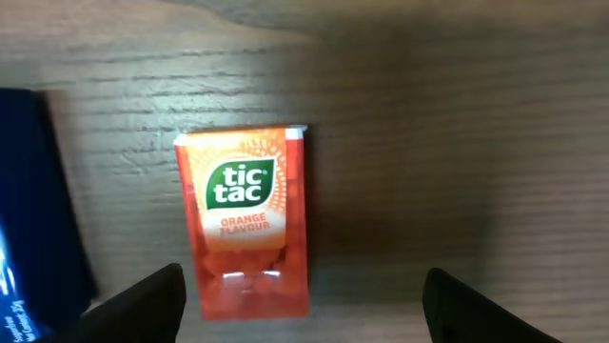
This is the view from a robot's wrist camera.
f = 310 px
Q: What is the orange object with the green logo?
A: A box of Tic Tacs
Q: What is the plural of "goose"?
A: The plural of "goose" is "geese".
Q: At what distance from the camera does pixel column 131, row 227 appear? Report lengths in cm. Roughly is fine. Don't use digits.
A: Eleven centimetres.
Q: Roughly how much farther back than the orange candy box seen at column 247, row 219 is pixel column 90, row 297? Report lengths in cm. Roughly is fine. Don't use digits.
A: Two centimetres.
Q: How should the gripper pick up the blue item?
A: Move left to bring it fully into view first, then grip it gently by its sides.
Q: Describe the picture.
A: A small box of orange-flavour Tic Tacs lies on a dark wooden surface, with a blue item partly visible on the left and two dark gripper tips at the bottom.
